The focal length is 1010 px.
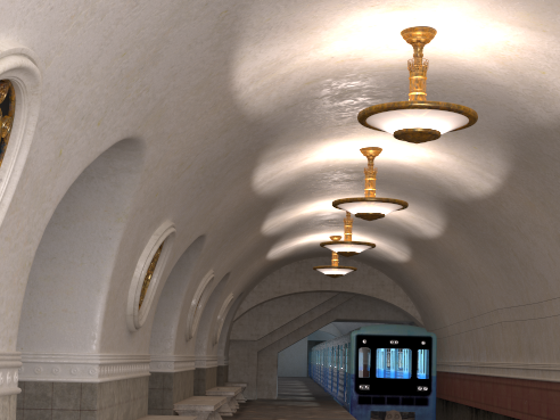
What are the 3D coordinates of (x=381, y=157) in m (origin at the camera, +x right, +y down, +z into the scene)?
(1.41, -0.72, 13.95)

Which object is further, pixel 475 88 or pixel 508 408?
pixel 508 408

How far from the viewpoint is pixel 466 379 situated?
71.2ft

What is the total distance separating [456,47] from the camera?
354 inches

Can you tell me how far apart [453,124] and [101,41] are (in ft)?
12.0

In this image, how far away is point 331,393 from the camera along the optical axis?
1363 inches

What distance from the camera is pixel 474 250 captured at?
56.3ft

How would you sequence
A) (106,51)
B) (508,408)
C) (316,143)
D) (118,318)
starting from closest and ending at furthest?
(106,51) → (118,318) → (316,143) → (508,408)

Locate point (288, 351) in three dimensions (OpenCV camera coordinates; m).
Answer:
(0.55, 9.13, 64.86)

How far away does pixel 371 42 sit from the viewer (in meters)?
8.86

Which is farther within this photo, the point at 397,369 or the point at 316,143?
the point at 397,369

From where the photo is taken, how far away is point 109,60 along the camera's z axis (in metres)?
5.99

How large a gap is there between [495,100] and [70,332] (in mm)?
4760

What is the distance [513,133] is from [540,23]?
3.06m

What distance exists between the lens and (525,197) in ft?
41.7

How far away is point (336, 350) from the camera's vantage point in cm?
3260

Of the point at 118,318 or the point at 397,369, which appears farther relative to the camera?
the point at 397,369

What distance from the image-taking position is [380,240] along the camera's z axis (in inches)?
880

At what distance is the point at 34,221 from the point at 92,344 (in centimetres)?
301

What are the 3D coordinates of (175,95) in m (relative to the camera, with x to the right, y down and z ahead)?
(-0.78, -0.85, 7.63)

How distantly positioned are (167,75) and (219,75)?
966mm

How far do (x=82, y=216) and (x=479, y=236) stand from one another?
8847mm

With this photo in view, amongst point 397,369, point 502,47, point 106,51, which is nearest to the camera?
point 106,51
